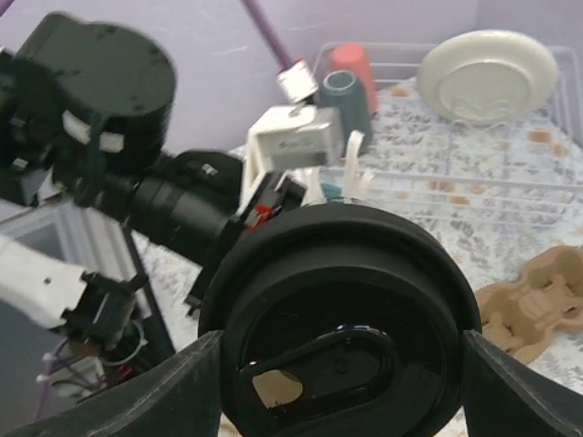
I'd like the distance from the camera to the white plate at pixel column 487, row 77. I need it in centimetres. 70.4
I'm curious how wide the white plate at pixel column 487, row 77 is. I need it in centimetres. 19.8
